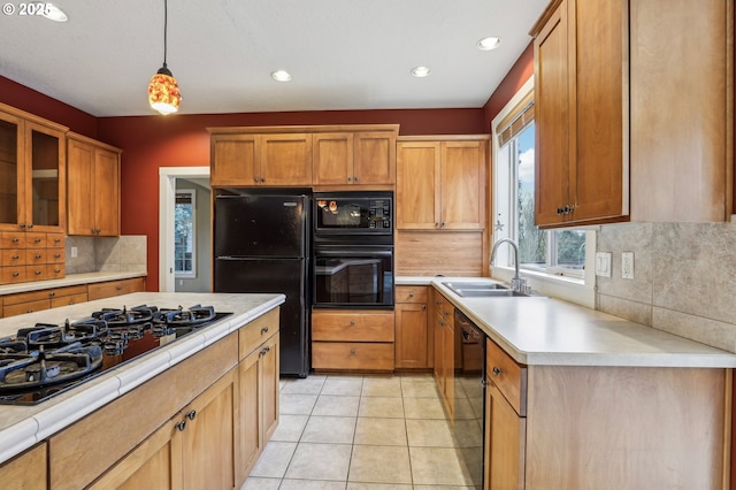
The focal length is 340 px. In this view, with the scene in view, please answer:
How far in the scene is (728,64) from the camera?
1.04 metres

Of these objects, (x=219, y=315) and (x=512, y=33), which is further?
(x=512, y=33)

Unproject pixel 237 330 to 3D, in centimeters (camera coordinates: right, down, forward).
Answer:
(-59, 39, 154)

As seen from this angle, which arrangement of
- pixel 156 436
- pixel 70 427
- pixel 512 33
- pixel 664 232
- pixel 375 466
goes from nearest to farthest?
1. pixel 70 427
2. pixel 156 436
3. pixel 664 232
4. pixel 375 466
5. pixel 512 33

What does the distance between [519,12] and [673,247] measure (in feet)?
5.59

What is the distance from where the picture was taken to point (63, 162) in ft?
10.5

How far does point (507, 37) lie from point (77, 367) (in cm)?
288

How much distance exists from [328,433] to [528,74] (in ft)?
9.33

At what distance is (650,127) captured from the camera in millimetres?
1062

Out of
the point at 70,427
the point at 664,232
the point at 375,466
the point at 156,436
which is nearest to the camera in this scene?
the point at 70,427

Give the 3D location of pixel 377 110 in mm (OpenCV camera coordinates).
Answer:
(105, -1442, 3680)

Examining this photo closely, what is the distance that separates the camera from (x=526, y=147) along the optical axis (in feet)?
9.28

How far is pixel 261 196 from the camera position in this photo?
310 cm

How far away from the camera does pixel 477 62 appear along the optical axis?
272cm

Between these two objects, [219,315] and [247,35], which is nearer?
[219,315]

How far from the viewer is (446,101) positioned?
3482 mm

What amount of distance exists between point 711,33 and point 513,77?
6.06ft

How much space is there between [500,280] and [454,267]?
53 centimetres

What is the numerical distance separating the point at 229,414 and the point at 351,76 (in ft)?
8.85

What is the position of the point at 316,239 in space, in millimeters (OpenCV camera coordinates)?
(-467, -47, 3117)

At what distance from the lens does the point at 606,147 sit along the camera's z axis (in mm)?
1148

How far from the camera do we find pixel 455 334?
2.05 metres

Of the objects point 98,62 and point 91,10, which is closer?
point 91,10
